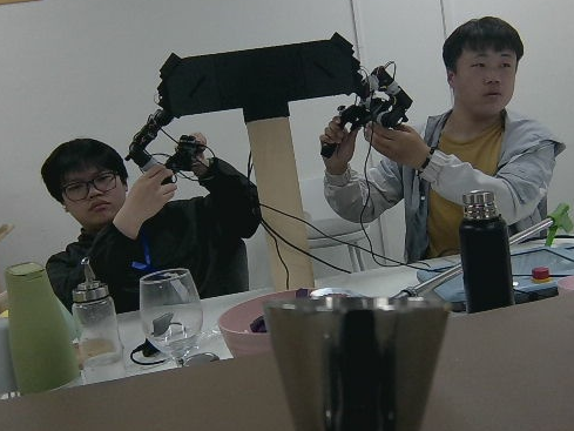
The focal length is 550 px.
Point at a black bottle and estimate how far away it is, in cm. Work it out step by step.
Pixel: (484, 235)
Edge pixels: (460, 252), (508, 247)
Size in the image = sqrt((508 - 460)^2 + (252 - 247)^2) = 48 px
Physical size: about 6.7 cm
Depth = focal length * physical size / size in the image = 550 * 6.7 / 48 = 76.8 cm
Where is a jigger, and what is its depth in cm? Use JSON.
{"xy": [356, 358], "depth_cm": 11.7}
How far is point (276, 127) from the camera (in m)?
1.190
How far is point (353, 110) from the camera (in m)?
1.225
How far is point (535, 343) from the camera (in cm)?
54.5
